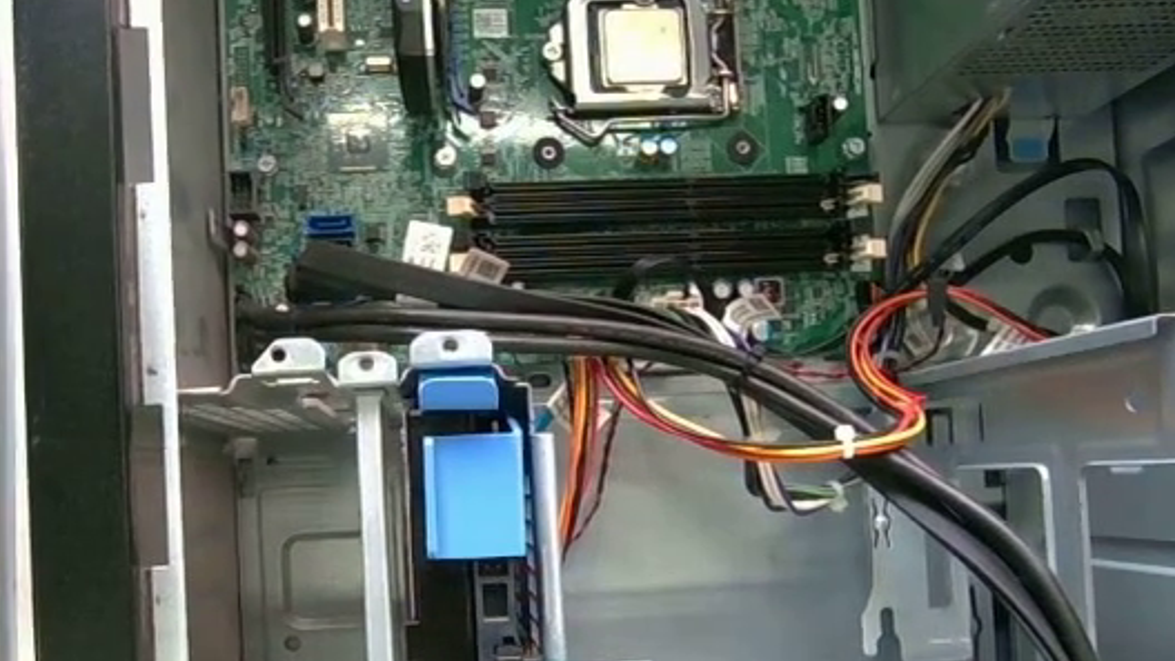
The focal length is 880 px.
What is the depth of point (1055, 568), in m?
0.246
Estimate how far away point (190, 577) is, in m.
0.266
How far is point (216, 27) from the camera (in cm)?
33.1
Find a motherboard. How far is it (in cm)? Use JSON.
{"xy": [548, 103], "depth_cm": 33.3}
